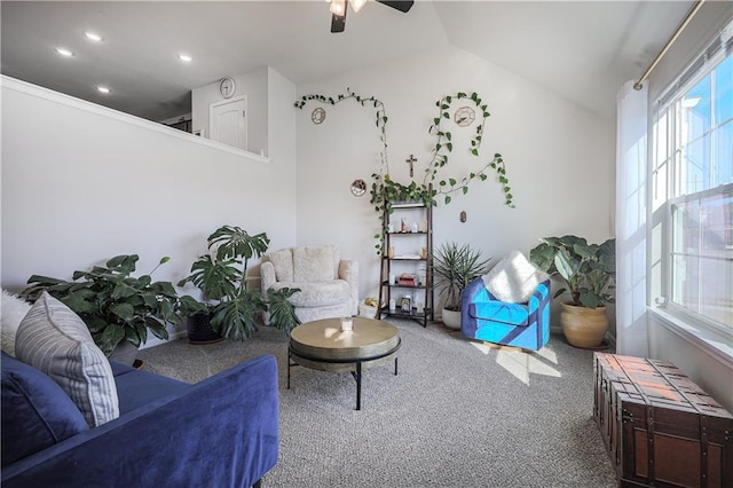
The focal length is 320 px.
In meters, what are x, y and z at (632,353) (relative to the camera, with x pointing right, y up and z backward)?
(1.92, -0.79, -2.28)

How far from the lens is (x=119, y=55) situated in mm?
4035

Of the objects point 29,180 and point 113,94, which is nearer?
point 29,180

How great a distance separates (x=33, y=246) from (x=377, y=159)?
3623mm

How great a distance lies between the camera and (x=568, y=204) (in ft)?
11.8

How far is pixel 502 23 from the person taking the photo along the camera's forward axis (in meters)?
3.02

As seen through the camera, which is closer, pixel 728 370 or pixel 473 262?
pixel 728 370

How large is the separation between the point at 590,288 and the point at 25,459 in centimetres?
400

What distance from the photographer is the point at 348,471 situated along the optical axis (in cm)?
147

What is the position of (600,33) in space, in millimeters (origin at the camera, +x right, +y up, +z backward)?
(1763, 1582, -2381)

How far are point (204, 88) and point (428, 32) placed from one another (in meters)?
3.46

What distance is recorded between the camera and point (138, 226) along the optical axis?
3045 mm

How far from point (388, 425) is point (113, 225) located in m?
2.91

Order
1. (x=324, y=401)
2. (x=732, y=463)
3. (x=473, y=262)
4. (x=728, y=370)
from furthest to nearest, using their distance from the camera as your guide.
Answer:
1. (x=473, y=262)
2. (x=324, y=401)
3. (x=728, y=370)
4. (x=732, y=463)

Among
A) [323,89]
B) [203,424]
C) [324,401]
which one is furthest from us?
[323,89]

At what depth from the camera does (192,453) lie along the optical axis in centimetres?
95

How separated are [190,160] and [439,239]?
3.10 m

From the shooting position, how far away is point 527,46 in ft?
10.3

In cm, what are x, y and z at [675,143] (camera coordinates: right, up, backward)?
(207, 67, -212)

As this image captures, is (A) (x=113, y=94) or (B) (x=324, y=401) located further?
(A) (x=113, y=94)

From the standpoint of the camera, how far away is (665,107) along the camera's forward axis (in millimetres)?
2180

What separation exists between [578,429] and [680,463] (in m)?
0.55

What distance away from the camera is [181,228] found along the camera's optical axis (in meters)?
3.42
